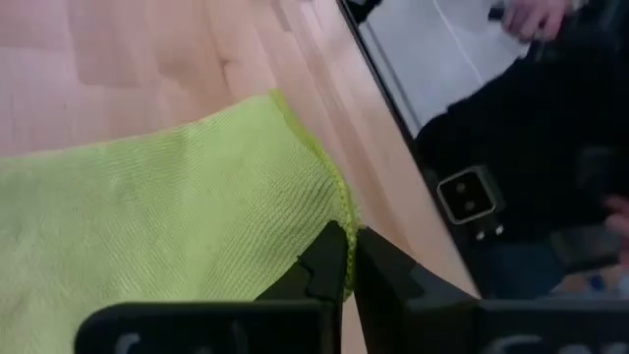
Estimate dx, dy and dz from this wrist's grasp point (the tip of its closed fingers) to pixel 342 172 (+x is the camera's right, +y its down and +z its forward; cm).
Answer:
(1.0, -2.5, 15.0)

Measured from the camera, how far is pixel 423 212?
300 millimetres

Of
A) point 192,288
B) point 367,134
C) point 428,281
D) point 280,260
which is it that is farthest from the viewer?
point 367,134

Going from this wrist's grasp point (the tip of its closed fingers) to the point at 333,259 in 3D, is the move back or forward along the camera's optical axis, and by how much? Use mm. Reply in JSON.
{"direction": "back", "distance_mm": 34}

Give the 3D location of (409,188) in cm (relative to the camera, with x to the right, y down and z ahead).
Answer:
(8.8, 0.8, 30.4)

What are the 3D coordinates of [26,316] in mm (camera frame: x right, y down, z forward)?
(-110, 51, 119)

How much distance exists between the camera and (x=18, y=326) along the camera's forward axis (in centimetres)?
11.7

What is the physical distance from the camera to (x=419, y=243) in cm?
27.7

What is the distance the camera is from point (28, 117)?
148mm

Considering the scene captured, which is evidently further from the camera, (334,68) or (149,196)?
(334,68)

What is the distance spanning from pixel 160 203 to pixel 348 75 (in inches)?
9.25

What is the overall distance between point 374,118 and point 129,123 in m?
0.222

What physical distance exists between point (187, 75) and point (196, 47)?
0.095 ft

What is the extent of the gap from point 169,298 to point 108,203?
0.175ft

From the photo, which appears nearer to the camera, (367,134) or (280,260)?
(280,260)

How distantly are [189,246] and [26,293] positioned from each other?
61 mm

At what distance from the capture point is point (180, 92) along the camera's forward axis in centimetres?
20.2

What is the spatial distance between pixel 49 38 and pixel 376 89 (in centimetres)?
27.8

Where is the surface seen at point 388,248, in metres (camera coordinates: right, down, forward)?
(0.019, 0.018, 0.083)

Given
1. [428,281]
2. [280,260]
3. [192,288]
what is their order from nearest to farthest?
[428,281] < [280,260] < [192,288]

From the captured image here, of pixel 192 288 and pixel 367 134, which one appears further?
pixel 367 134

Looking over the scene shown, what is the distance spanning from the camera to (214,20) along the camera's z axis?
250mm

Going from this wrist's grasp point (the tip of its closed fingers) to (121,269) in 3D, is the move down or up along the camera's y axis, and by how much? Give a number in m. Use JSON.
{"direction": "down", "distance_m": 0.021}

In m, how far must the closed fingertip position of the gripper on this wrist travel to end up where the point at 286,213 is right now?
0.029

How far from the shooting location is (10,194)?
132 mm

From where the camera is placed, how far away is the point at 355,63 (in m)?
0.349

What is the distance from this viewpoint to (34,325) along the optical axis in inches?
4.71
